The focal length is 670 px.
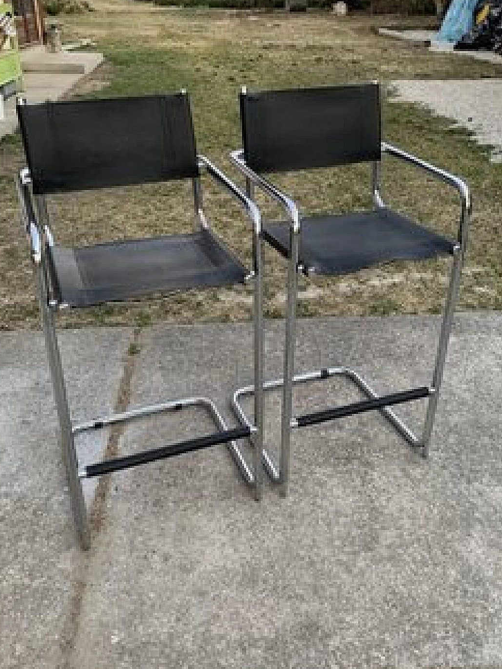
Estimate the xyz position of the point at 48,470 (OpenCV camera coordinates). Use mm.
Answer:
(-511, 344, 1716)

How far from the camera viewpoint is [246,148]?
174 centimetres

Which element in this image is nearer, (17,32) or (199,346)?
(199,346)

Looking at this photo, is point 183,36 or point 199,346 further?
point 183,36

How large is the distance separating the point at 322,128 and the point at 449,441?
36.7 inches

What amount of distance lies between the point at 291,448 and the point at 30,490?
667 millimetres

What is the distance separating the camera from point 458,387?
203 cm

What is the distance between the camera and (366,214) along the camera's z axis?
1.95 metres

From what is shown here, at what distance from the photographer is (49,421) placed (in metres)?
1.89

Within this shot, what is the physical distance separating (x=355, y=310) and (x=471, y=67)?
7.12m

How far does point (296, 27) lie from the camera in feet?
44.8

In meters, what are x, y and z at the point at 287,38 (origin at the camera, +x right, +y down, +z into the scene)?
(0.65, -5.18, 11.53)

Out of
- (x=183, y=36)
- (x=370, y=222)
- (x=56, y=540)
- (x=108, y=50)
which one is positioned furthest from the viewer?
(x=183, y=36)

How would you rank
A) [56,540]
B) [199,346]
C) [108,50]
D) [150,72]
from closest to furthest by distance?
[56,540] → [199,346] → [150,72] → [108,50]

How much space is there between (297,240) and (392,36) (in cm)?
1202

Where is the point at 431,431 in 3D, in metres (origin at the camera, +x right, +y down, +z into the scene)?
(0.49, 0.26, 1.81)

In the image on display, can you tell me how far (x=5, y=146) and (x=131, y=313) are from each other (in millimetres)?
2923

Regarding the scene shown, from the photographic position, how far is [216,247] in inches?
68.3

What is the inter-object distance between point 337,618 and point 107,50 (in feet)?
32.3

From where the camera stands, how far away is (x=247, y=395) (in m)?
2.01

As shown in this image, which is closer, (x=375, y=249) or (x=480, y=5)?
(x=375, y=249)

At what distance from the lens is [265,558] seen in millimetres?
1462

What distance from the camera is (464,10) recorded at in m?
10.3
